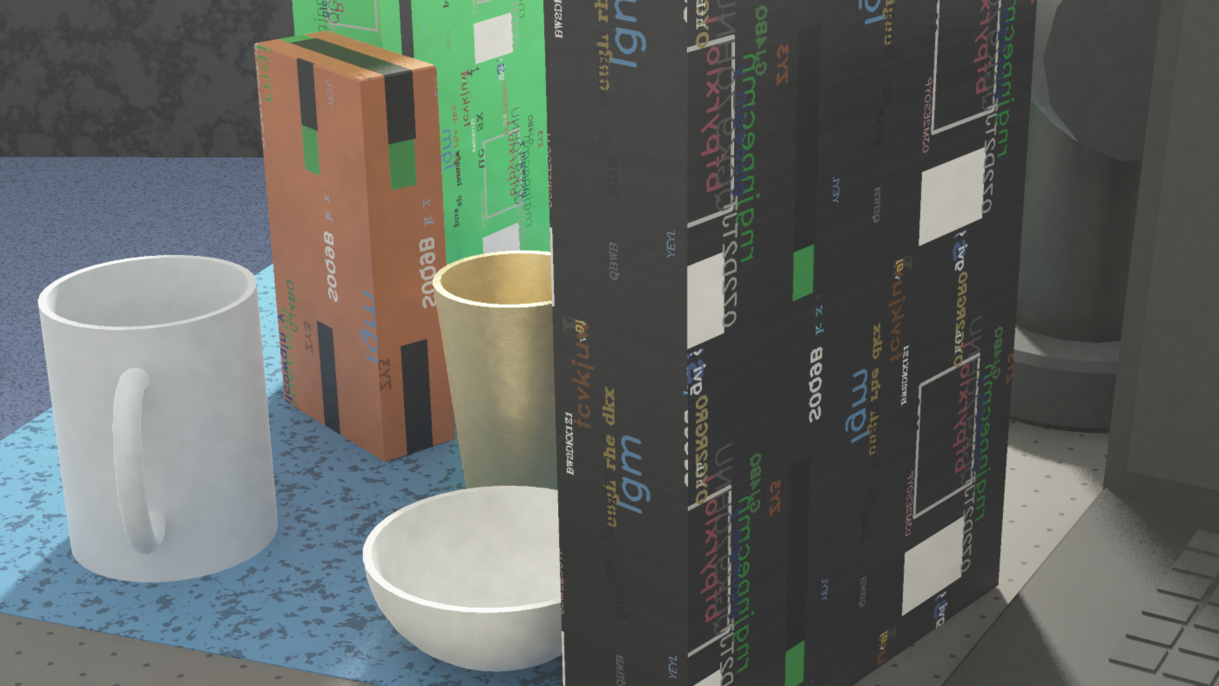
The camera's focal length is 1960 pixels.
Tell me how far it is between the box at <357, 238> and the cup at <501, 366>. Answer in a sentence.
The box at <357, 238> and the cup at <501, 366> are 10.3 centimeters apart.
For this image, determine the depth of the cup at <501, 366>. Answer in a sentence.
The distance from the camera to the cup at <501, 366> is 77.8 centimeters.
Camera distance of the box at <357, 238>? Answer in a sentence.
The box at <357, 238> lies at roughly 83.7 centimeters from the camera.
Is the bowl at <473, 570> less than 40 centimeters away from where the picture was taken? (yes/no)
No
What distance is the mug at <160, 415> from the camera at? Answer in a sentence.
The depth of the mug at <160, 415> is 74.4 centimeters.
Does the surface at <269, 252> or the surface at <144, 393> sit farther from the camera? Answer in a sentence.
From the camera's viewpoint, the farther of the surface at <269, 252> and the surface at <144, 393> is the surface at <269, 252>.
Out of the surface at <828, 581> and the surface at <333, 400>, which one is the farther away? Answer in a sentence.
Of the pair the surface at <828, 581> and the surface at <333, 400>, the one farther out is the surface at <333, 400>.
